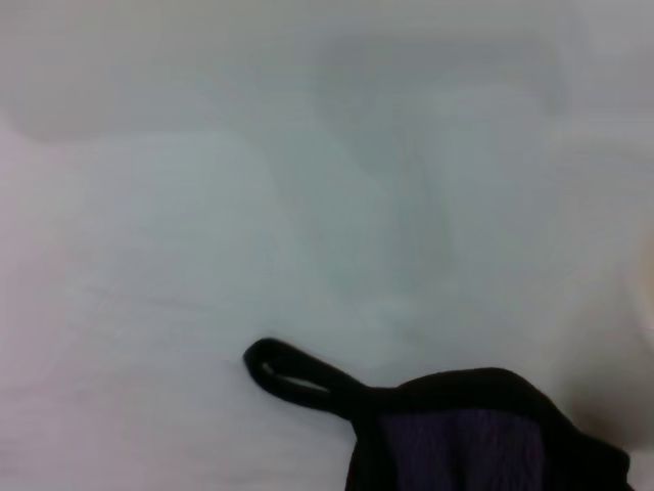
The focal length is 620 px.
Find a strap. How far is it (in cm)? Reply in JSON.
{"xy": [298, 368], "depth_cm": 20.9}
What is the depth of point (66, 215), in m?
0.228
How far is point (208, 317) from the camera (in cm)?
21.8
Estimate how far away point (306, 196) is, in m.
0.239
